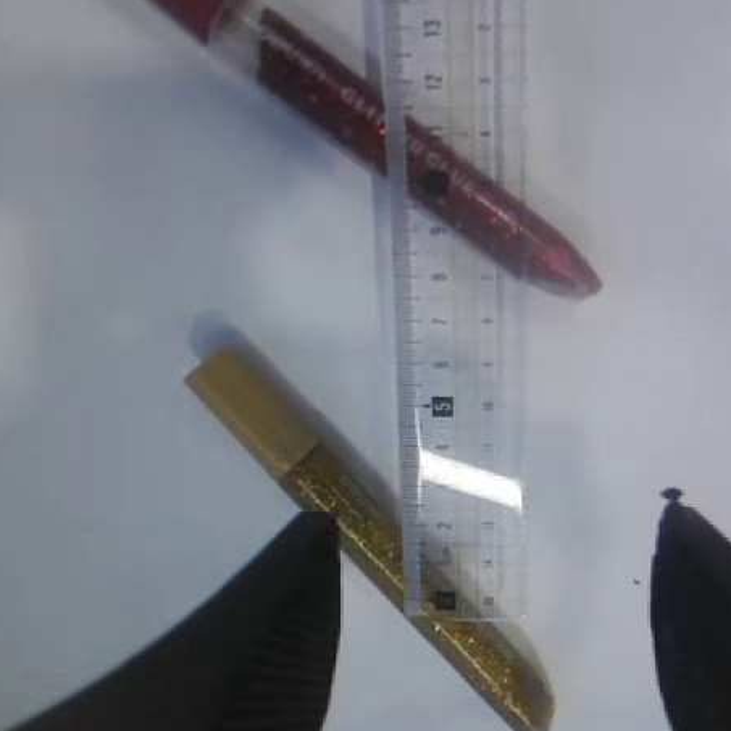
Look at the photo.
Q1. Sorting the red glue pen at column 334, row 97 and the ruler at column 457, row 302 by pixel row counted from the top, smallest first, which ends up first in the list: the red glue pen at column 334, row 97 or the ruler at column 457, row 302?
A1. the red glue pen

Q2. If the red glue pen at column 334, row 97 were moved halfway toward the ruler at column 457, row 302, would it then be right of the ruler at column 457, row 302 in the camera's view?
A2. no

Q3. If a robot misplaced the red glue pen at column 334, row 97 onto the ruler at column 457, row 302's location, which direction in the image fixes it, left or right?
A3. left

